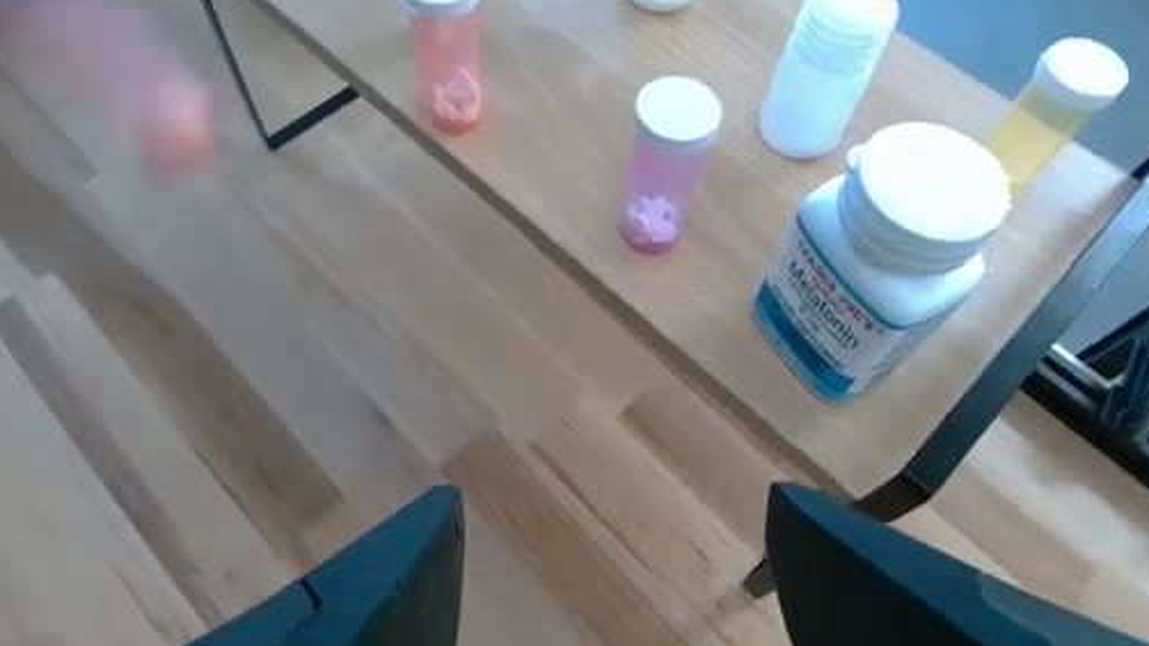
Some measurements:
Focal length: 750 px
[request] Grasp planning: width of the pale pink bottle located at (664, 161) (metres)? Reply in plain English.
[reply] Probably around 0.024 m.
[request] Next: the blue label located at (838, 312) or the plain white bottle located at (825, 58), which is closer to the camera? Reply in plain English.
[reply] The blue label sits closer.
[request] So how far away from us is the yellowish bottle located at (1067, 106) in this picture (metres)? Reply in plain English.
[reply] Close to 0.242 m.
